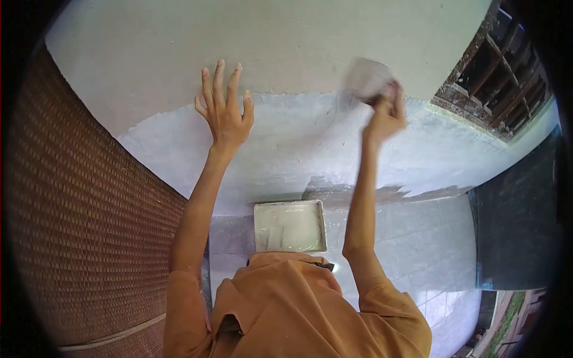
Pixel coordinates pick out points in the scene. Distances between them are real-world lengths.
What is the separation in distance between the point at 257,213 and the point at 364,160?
693 millimetres

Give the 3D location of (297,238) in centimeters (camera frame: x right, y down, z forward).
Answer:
(5.7, 28.1, 90.8)

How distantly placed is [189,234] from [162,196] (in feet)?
2.477

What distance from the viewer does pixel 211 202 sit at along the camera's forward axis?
30.9cm

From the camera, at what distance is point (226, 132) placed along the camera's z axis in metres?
0.308

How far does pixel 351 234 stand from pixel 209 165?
1.049 ft

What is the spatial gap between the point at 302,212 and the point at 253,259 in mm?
492

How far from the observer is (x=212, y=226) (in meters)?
1.315

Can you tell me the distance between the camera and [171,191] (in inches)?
35.65

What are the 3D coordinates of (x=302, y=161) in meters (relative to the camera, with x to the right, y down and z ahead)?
(0.057, -0.078, 0.657)

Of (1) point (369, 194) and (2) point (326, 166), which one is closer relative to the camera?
(1) point (369, 194)

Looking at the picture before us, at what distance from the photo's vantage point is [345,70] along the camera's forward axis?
0.285 meters

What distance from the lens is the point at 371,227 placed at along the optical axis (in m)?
0.343

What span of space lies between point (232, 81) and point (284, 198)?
919mm

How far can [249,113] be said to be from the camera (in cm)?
30.6

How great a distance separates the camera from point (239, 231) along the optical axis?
1.368m

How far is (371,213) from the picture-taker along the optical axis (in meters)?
0.340

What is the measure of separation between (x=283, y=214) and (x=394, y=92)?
786mm

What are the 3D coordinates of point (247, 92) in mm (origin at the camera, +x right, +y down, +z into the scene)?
(-70, -166, 298)
